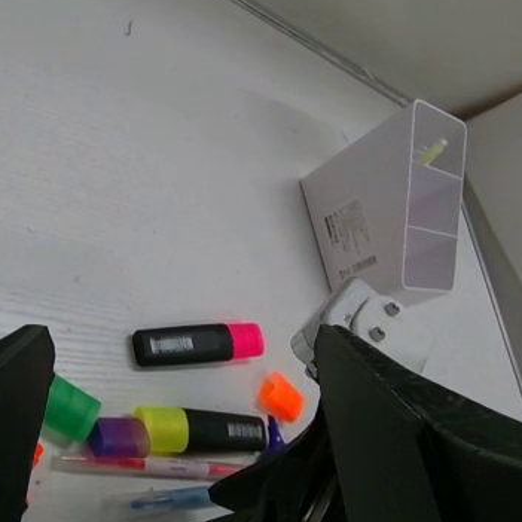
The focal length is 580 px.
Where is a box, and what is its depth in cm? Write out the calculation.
Position in the image: (384, 201)
Edge pixels: (304, 193), (460, 206)
Size in pixels = sqrt((460 - 304)**2 + (206 - 193)**2) = 157 px
Actual size ~ 14.4 cm
Depth = focal length * actual size / size in pixels = 580 * 14.4 / 157 = 53.2 cm
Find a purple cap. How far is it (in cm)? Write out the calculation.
Position in the image: (116, 436)
Edge pixels: (89, 437), (147, 437)
Size in pixels = 147 - 89 = 58 px
Actual size ~ 3.3 cm
Depth = focal length * actual size / size in pixels = 580 * 3.3 / 58 = 33.0 cm
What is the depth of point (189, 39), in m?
0.543
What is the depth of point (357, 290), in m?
0.223
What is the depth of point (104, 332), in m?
0.361
